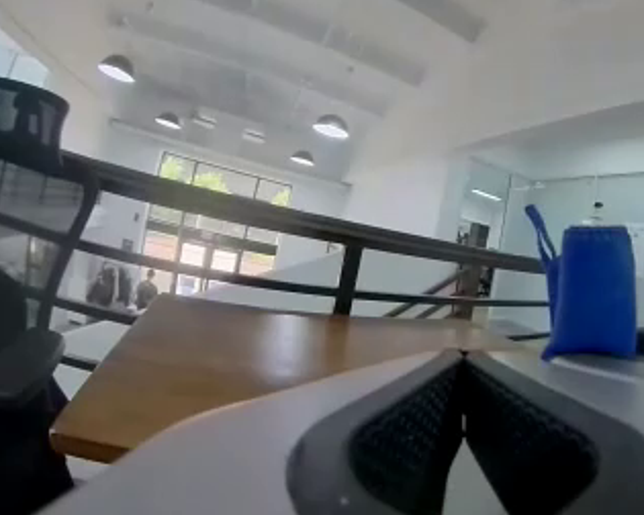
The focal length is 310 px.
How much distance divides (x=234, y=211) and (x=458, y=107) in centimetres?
320.5

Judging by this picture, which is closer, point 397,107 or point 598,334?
point 598,334

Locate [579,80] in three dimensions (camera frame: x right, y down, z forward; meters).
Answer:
(1.807, -1.312, 1.489)

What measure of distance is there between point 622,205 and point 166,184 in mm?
4200

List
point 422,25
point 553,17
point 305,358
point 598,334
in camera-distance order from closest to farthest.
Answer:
point 598,334 < point 305,358 < point 553,17 < point 422,25

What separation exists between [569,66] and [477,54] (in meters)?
1.51

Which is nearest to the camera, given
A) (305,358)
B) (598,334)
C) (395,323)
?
(598,334)

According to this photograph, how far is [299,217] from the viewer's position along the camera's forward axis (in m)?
0.95

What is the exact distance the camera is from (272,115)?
5860 mm

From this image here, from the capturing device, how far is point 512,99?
2.21 m

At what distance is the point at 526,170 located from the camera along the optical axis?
383.4 cm

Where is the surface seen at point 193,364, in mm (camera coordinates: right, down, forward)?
(-216, 175, 536)

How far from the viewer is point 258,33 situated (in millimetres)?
3982

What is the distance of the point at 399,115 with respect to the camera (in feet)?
15.12

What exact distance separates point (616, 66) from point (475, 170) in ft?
8.88

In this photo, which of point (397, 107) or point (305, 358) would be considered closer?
point (305, 358)

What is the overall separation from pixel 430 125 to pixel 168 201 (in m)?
3.65

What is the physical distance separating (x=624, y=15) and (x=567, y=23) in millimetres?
581

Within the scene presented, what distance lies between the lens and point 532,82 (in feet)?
6.46

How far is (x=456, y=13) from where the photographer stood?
2617 millimetres

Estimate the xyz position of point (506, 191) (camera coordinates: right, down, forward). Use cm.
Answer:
(272.4, -97.6, 402.7)

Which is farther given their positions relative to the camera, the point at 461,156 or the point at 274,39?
the point at 274,39

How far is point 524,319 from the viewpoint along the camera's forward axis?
365.4 centimetres
